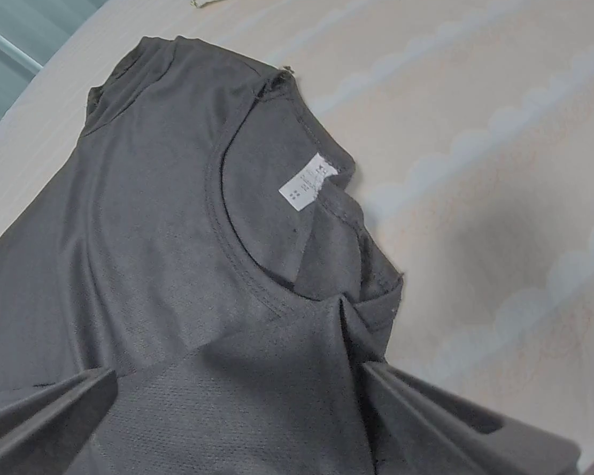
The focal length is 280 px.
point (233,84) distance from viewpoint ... 19.7 cm.
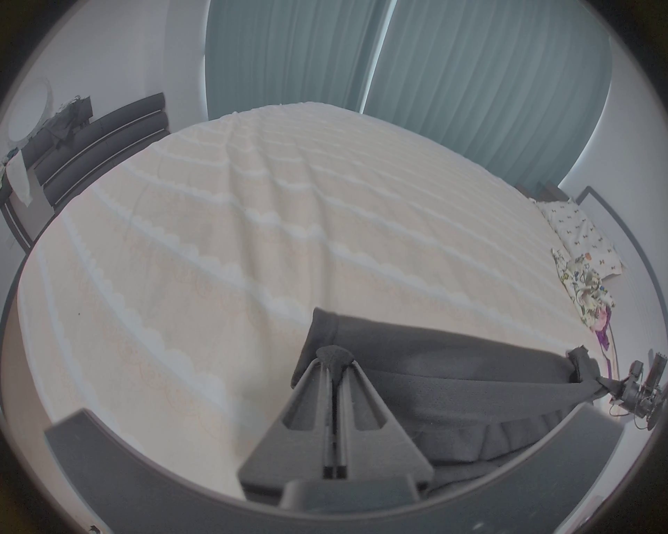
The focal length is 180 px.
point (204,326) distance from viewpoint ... 10.7 cm.
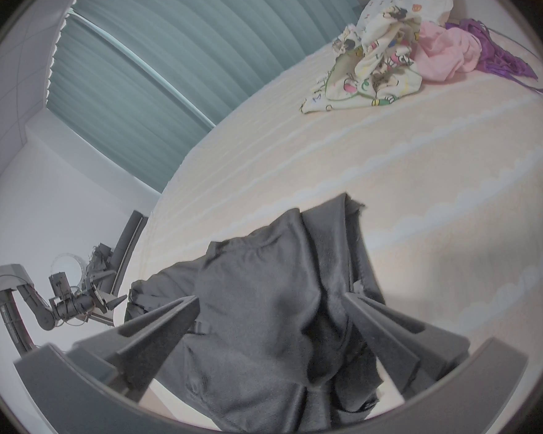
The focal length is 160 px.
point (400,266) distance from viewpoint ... 9.3 cm.
